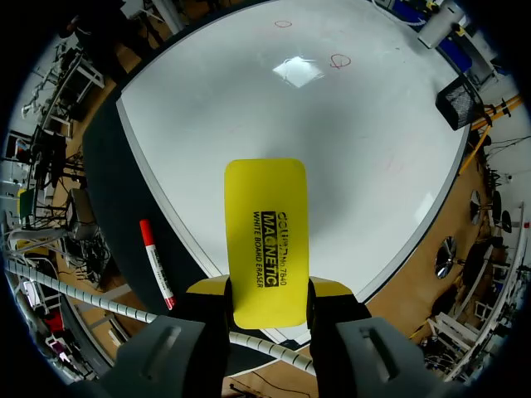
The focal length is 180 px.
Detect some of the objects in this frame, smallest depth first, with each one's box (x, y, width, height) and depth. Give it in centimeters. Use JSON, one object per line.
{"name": "red and white marker", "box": [139, 220, 37, 90], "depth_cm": 19.1}
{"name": "whiteboard", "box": [117, 0, 348, 301], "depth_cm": 19.4}

